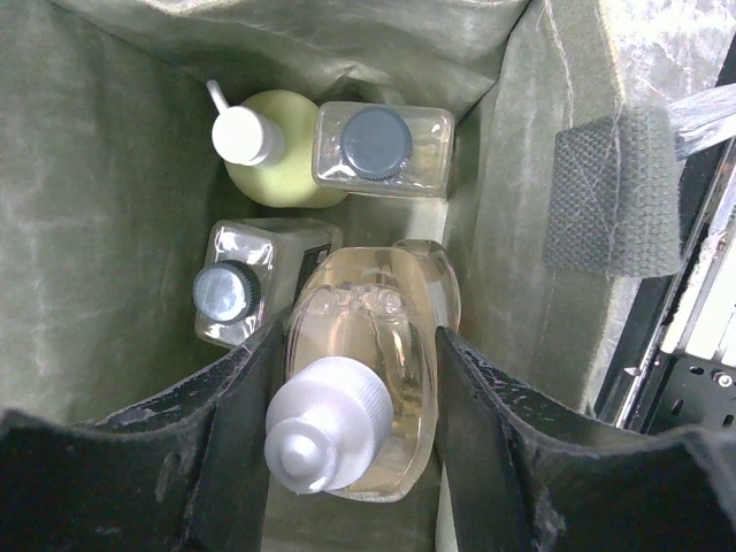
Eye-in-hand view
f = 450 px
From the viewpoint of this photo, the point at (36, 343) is 7.5 in away.
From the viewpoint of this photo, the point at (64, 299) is 8.0 in away.
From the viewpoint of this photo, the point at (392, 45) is 8.0 in away.
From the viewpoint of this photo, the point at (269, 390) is 5.0 in away.
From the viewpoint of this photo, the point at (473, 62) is 7.4 in away.
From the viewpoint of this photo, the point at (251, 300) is 9.6 in away.
